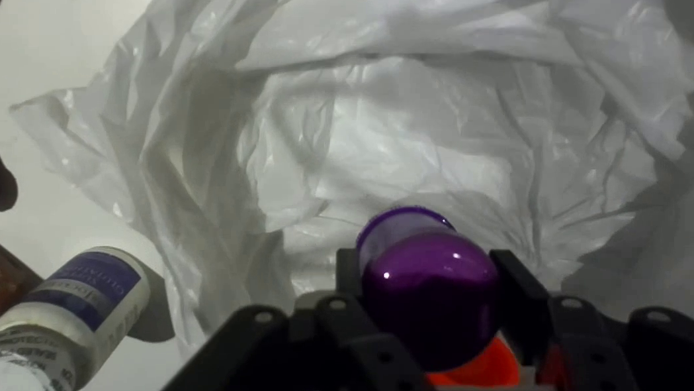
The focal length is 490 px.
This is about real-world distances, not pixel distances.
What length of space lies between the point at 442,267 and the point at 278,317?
5.2 centimetres

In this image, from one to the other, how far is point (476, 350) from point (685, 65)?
0.151 m

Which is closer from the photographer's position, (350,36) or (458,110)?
(350,36)

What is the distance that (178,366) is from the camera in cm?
28.5

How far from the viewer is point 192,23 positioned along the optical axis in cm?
15.8

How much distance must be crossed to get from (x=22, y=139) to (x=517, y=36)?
23.5 cm

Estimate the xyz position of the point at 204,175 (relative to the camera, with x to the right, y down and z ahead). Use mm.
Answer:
(-63, -9, 213)

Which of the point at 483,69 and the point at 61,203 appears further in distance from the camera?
the point at 61,203

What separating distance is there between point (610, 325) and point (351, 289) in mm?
67

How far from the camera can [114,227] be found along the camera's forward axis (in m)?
0.254

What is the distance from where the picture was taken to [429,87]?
0.213 m

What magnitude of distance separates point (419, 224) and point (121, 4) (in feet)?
0.538

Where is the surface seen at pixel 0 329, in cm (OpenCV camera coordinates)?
(-14.2, 5.5, 19.4)

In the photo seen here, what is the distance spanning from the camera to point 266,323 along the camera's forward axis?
0.113 metres

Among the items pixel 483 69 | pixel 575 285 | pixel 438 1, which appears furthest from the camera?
pixel 575 285

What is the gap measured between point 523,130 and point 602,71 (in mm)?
37

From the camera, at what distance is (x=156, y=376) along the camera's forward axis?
0.949 ft

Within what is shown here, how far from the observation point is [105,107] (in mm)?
156

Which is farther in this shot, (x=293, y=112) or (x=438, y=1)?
(x=293, y=112)

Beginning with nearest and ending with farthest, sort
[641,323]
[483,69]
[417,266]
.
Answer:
[641,323] < [417,266] < [483,69]

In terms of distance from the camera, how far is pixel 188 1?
15.5cm

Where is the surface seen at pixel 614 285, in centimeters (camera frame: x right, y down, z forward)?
(13.4, 4.5, 24.4)

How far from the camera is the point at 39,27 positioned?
0.221 metres
